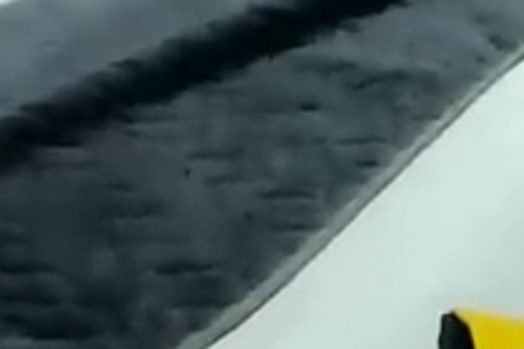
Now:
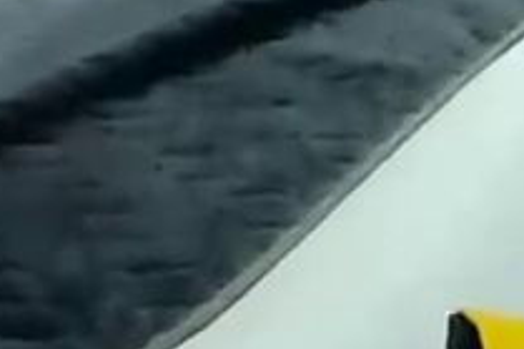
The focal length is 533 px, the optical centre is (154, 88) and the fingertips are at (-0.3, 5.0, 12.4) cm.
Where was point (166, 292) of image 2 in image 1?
[197, 293]
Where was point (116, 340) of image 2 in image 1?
[149, 340]
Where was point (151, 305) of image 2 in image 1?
[183, 305]
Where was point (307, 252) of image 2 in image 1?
[333, 255]
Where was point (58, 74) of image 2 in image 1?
[87, 78]
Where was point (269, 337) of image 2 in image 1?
[298, 338]
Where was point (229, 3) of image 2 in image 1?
[252, 11]
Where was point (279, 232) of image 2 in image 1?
[306, 235]
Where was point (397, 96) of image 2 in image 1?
[418, 103]
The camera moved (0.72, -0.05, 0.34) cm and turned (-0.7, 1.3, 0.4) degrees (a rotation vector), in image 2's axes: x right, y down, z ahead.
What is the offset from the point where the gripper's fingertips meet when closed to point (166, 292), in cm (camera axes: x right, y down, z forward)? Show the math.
In image 1: (197, 293)
Lens distortion: too large to triangulate
Depth ~ 16.9 cm
Right of the camera ~ 0.4 cm
Down from the camera ~ 6.8 cm
Offset = (right, down, depth) - fingertips = (0.4, 6.8, 16.9) - (-0.3, 5.0, 12.4) = (0.7, 1.8, 4.5) cm
Between the fingers? no
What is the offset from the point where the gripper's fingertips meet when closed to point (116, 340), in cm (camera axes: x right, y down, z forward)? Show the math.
In image 1: (149, 340)
Lens distortion: too large to triangulate
Depth ~ 15.6 cm
Right of the camera ~ -1.2 cm
Down from the camera ~ 8.0 cm
Offset = (right, down, depth) - fingertips = (-1.2, 8.0, 15.6) - (-0.3, 5.0, 12.4) = (-0.9, 3.0, 3.2) cm
Between the fingers? no
